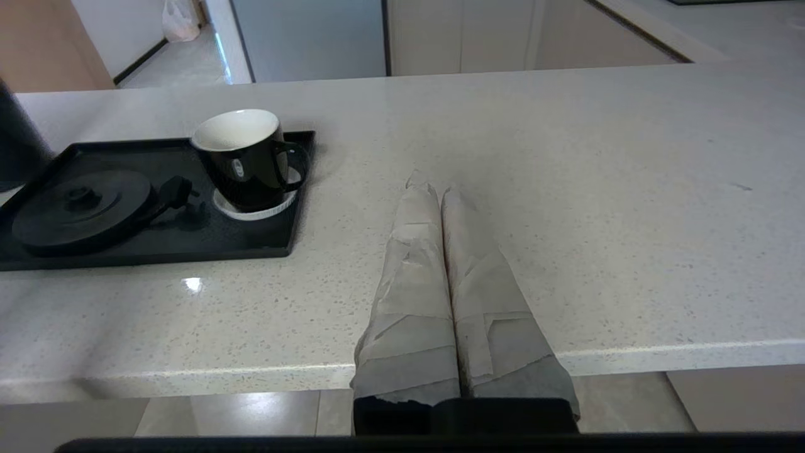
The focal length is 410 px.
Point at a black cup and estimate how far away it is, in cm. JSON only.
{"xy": [236, 140], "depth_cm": 43.5}
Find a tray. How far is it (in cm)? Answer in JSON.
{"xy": [177, 240], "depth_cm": 42.4}
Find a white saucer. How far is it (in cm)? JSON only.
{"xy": [230, 211], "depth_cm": 44.6}
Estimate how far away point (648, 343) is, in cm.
33.0
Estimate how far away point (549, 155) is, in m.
0.52
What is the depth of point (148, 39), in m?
3.41
